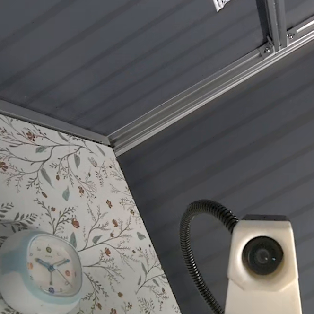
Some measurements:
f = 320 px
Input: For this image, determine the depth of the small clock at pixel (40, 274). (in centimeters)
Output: roughly 42.5 cm
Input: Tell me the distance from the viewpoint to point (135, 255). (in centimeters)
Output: roughly 66.2 cm
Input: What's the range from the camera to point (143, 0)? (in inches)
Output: roughly 20.5 in
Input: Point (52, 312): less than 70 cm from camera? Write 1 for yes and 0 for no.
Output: 1
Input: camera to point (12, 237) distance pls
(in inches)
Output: roughly 17.0 in
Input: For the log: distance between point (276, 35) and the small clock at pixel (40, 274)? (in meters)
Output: roughly 0.585 m
